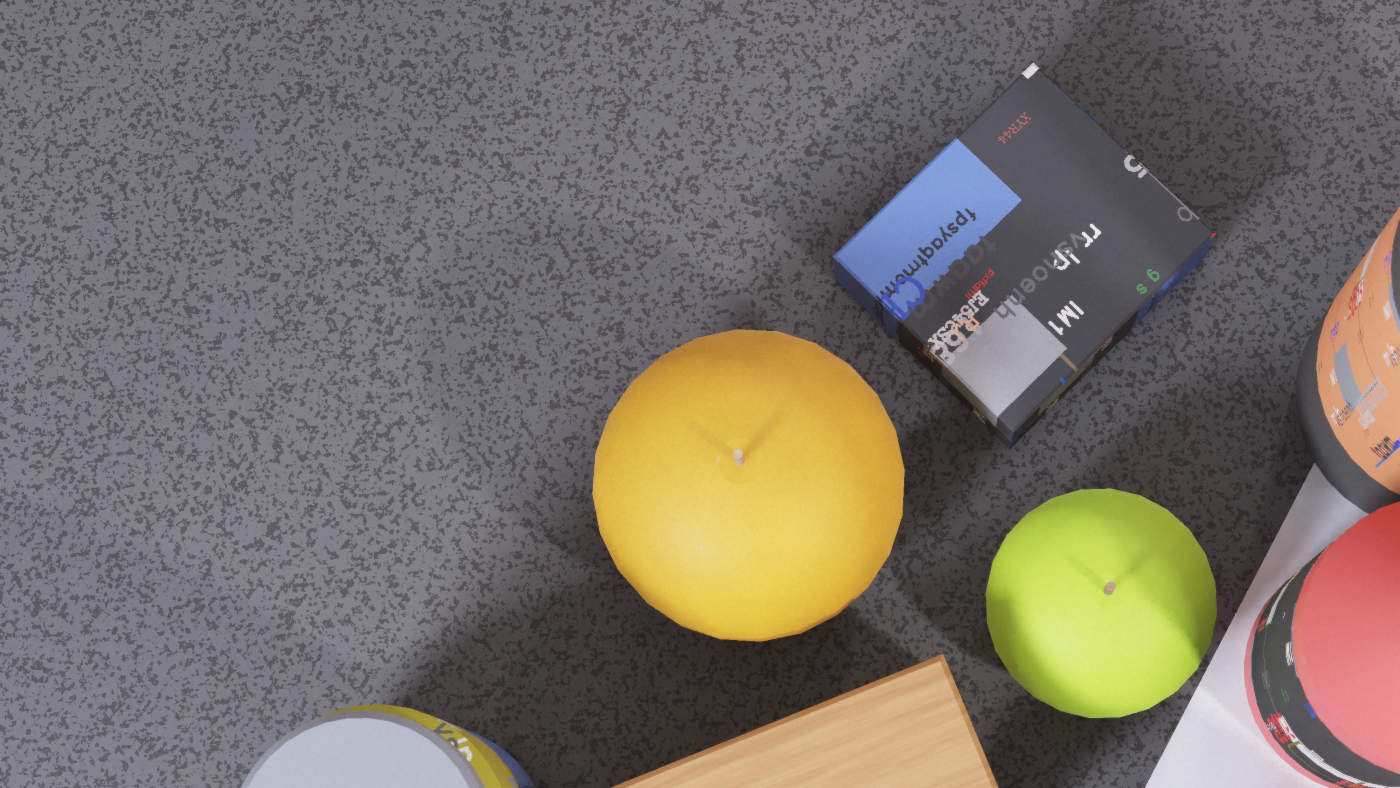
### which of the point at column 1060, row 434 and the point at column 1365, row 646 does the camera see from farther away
The farther one is the point at column 1060, row 434.

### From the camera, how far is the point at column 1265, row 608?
72.2 centimetres or so.

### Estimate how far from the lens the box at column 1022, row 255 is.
73.0 centimetres from the camera.

